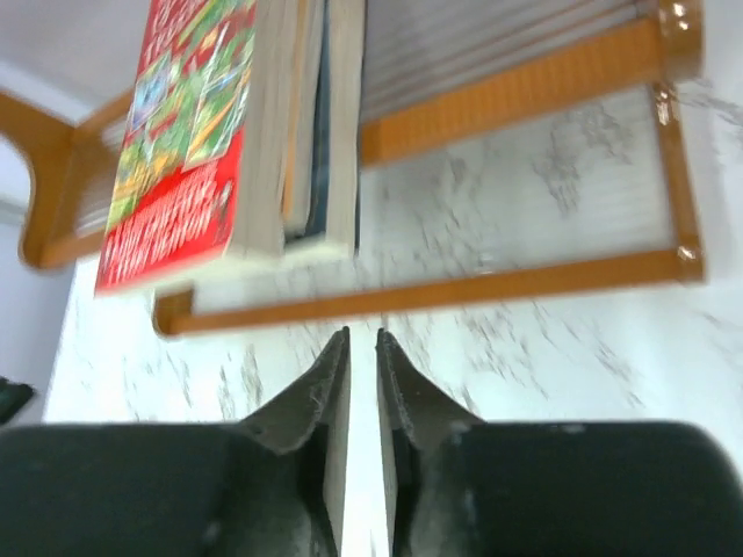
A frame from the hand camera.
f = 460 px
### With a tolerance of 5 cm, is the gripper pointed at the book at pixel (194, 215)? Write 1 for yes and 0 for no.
0

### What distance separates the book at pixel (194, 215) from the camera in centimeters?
About 18.3 cm.

